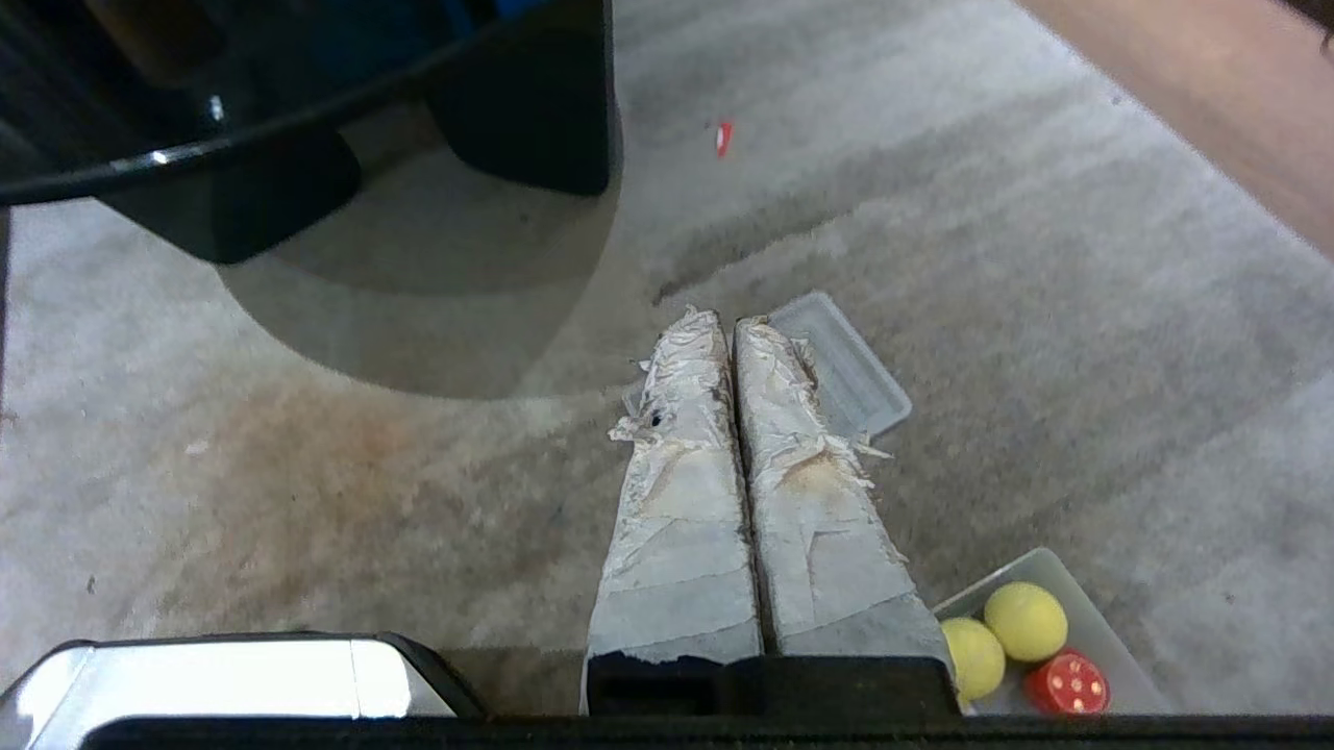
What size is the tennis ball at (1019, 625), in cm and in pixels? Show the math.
Physical size ≈ 6.1 cm
Edge pixels: (999, 639), (1057, 601)
Size in pixels = √((1057 - 999)² + (639 - 601)²) = 69 px
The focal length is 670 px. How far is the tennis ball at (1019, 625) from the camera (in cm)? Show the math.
Distance from the camera = focal length · physical size / size in pixels = 670 · 6.1 / 69 = 59.2 cm
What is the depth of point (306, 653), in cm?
43.9
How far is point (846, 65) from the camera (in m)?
0.997
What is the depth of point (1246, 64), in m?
0.933
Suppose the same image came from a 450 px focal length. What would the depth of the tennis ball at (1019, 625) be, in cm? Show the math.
Distance from the camera = focal length · physical size / size in pixels = 450 · 6.1 / 69 = 39.8 cm
